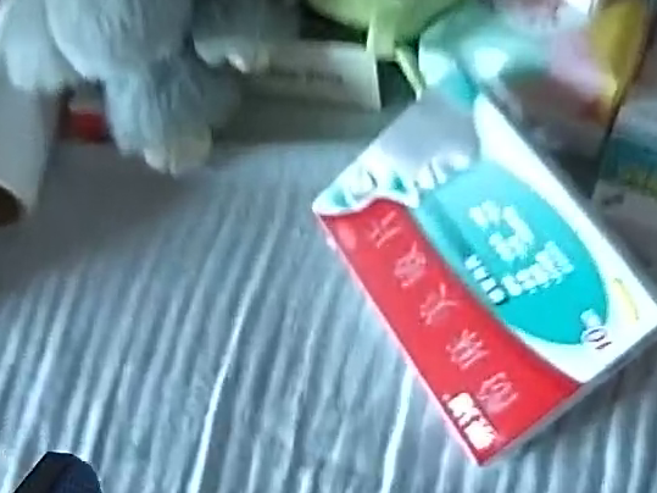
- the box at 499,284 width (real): 67 mm
